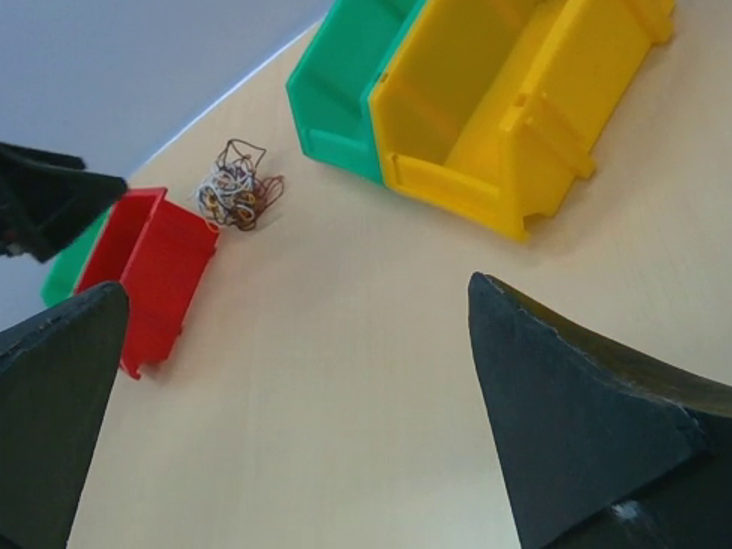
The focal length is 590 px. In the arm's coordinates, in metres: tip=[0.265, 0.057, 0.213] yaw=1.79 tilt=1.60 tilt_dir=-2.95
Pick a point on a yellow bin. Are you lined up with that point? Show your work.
Yellow bin: at (501, 86)
Spot straight below the gripper: (634, 476)
Gap right in the picture ≈ 0.008 m (measured parallel to the ground, though from here the point appears left of the landing spot)
Gap up in the picture ≈ 0.254 m
Picture right, in the arm's axes = (cos(yaw), sin(yaw)) = (cos(1.79), sin(1.79)) = (-0.217, 0.976)
Picture up, in the arm's axes = (-sin(yaw), cos(yaw)) = (-0.976, -0.217)
Move = gap right × picture right + gap up × picture up = 0.008 × (-0.217, 0.976) + 0.254 × (-0.976, -0.217) = (-0.250, -0.047) m
Target = tip + move = (0.265, 0.057) + (-0.250, -0.047) = (0.015, 0.010) m
Length of the move = √((-0.250)² + (-0.047)²) = 0.254 m
Lined up (within 0.02 m)? 0.254 ≥ 0.02, so no
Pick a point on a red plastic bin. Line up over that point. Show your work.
Red plastic bin: at (155, 246)
Spot straight below the gripper: (634, 476)
Gap right in the picture ≈ -0.333 m
Gap up in the picture ≈ 0.276 m
Picture right, in the arm's axes = (cos(yaw), sin(yaw)) = (cos(1.79), sin(1.79)) = (-0.217, 0.976)
Picture up, in the arm's axes = (-sin(yaw), cos(yaw)) = (-0.976, -0.217)
Move = gap right × picture right + gap up × picture up = -0.333 × (-0.217, 0.976) + 0.276 × (-0.976, -0.217) = (-0.197, -0.385) m
Target = tip + move = (0.265, 0.057) + (-0.197, -0.385) = (0.068, -0.328) m
Length of the move = √((-0.197)² + (-0.385)²) = 0.432 m
Already lined up (within 0.02 m)? 0.432 ≥ 0.02, so no
